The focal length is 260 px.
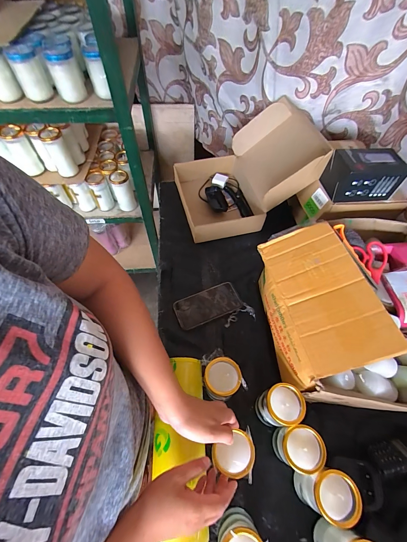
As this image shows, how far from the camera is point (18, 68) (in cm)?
58.0

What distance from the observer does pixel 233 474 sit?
1.239 ft

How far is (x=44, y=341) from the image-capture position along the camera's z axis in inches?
7.09

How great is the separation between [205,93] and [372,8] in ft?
1.677

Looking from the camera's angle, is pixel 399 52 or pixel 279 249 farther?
pixel 399 52

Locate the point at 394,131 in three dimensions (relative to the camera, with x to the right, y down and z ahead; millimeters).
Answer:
(512, -373, 684)

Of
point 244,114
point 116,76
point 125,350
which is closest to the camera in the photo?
point 125,350

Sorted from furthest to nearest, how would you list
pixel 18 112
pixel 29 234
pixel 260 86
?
pixel 260 86, pixel 18 112, pixel 29 234

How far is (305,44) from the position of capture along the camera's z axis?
623mm

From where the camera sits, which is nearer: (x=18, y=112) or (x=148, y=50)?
(x=18, y=112)

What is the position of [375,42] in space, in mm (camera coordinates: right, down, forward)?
(411, -548, 612)

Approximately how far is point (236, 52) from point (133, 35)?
0.360 meters

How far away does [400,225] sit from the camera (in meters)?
0.580

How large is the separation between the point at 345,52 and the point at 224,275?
0.623m

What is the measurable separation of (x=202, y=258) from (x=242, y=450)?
0.447 metres

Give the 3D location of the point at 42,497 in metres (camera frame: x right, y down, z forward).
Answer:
(-0.108, 0.152, 0.171)

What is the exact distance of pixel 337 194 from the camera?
58.8 centimetres

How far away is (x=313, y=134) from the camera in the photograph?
0.707 metres

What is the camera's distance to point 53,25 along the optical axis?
0.645m

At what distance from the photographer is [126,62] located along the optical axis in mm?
731

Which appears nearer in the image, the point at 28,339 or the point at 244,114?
the point at 28,339

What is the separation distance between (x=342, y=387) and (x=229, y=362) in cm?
18.5

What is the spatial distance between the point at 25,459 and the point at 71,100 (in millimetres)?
750
